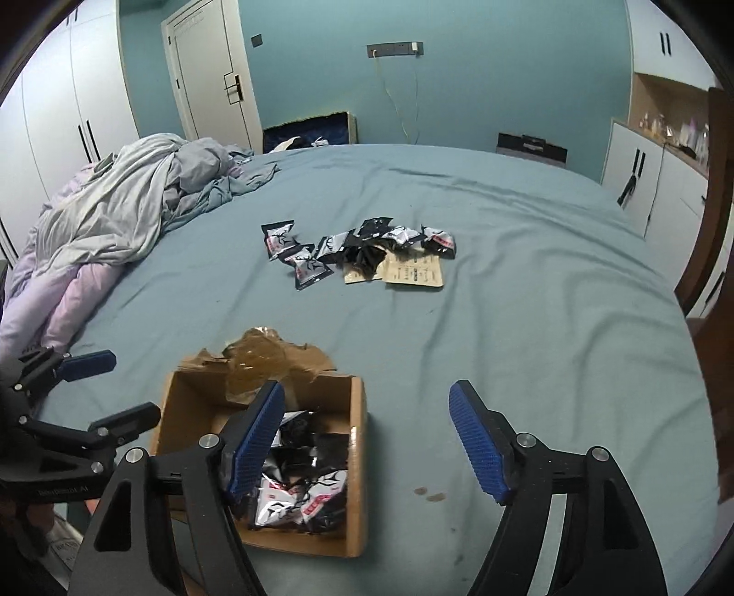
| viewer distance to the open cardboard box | 16 cm |
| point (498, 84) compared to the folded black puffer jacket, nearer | No folded black puffer jacket visible |
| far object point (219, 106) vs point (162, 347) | Point (219, 106) |
